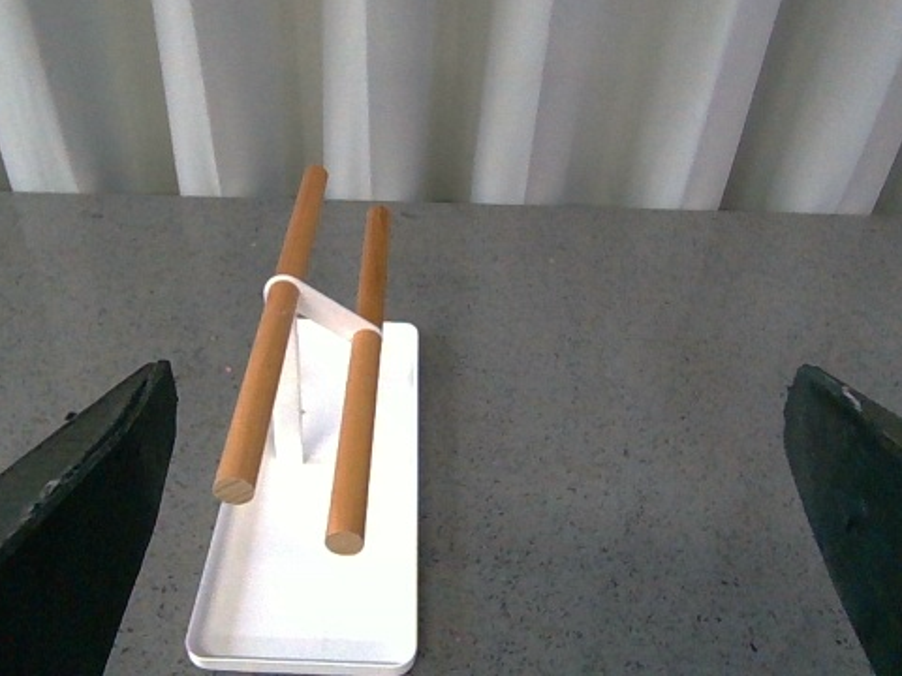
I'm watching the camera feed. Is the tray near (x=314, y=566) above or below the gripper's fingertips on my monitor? Below
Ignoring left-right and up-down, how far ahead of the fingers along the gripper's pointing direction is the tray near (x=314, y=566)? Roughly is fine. Roughly 0.17 m
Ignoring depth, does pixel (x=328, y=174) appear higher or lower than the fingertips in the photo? Higher
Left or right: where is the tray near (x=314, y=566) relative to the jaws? Left
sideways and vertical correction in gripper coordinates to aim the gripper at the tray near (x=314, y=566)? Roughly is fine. Left: 0.05 m / down: 0.26 m
